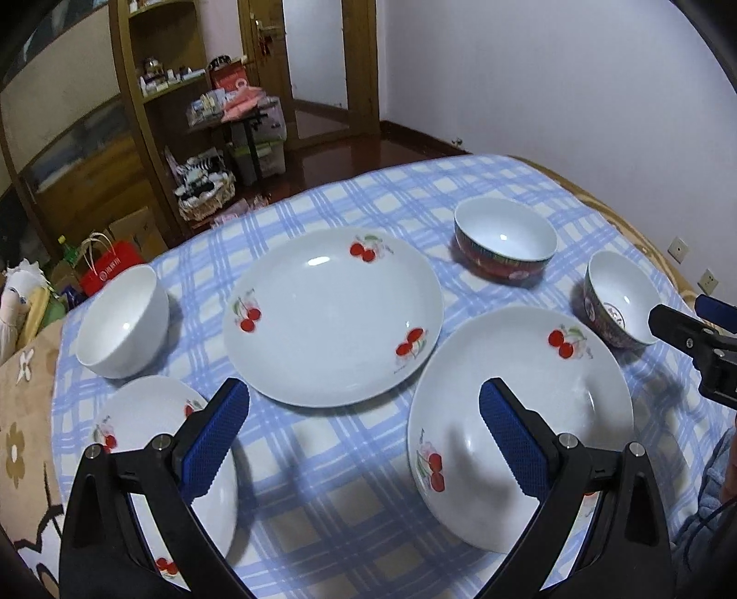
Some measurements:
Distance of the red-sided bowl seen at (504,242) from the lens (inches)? 11.2
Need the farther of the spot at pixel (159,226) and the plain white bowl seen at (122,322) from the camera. spot at pixel (159,226)
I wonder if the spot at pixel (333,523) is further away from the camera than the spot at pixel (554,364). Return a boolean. False
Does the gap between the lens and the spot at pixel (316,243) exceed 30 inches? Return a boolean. False
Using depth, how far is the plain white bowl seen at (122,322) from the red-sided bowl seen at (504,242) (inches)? 18.1
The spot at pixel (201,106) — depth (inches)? 32.6
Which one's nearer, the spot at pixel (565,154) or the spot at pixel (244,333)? spot at pixel (244,333)
